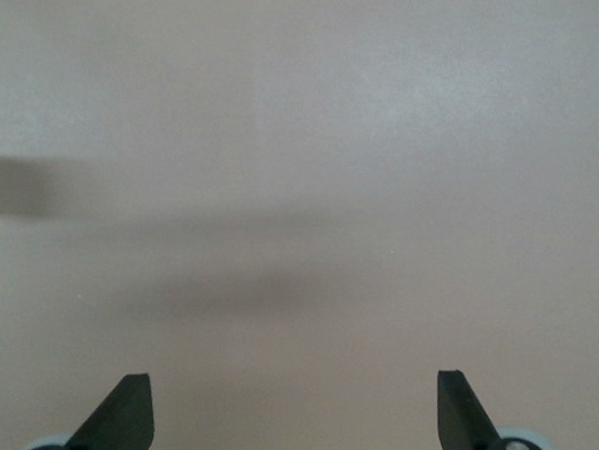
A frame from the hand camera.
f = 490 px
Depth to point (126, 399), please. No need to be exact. ~14 cm.
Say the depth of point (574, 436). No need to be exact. ~63 cm.
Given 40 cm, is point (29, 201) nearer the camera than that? No.
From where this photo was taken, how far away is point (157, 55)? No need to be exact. ~60 cm.
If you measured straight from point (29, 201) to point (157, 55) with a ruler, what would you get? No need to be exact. ~25 cm.
